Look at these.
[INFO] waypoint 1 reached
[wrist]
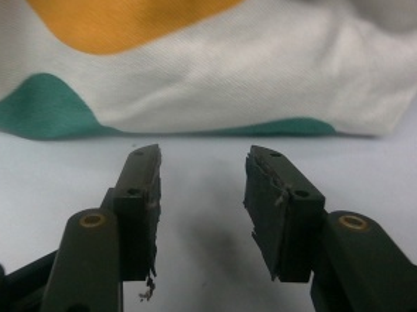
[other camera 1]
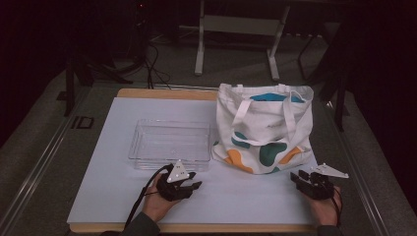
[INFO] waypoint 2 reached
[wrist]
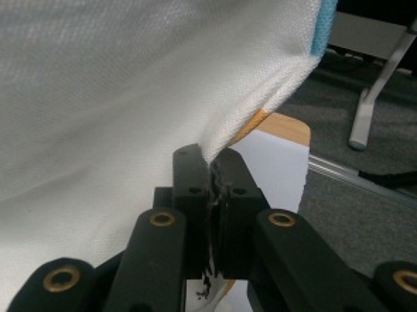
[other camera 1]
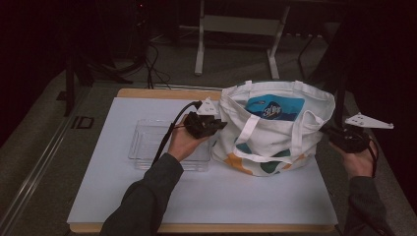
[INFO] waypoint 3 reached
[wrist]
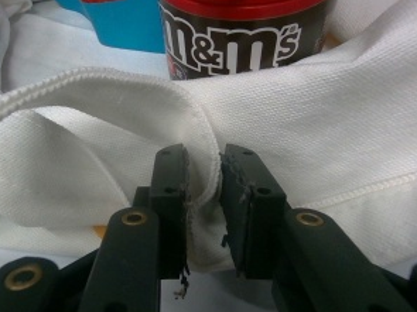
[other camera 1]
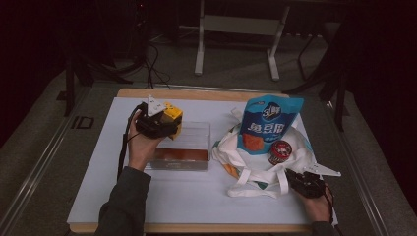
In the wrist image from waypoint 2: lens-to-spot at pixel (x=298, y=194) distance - 34.6 centimeters
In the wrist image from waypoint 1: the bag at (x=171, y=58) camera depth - 10.7 centimeters
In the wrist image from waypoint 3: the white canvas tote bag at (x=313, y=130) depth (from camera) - 10.1 centimeters
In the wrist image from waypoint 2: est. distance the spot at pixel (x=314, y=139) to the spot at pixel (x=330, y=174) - 20.1 centimeters
